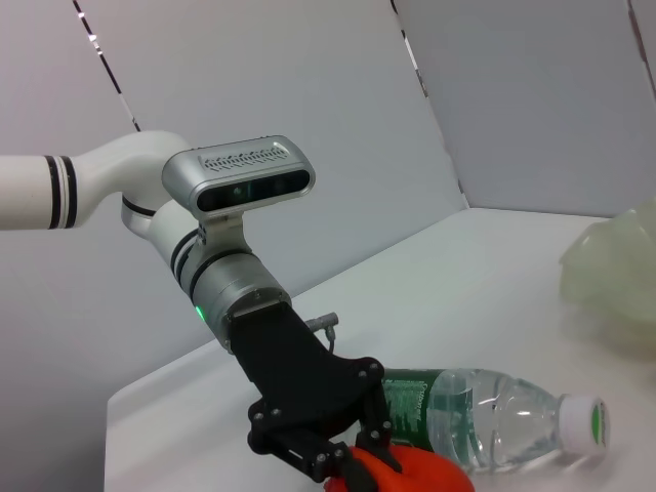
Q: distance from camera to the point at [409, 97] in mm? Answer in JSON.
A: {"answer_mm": 931}
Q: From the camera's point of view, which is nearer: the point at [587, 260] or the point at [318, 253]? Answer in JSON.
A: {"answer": "point at [587, 260]"}
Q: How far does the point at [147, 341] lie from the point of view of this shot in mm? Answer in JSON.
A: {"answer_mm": 858}
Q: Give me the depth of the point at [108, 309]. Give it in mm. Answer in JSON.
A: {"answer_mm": 835}
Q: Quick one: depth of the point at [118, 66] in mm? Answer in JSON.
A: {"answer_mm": 797}
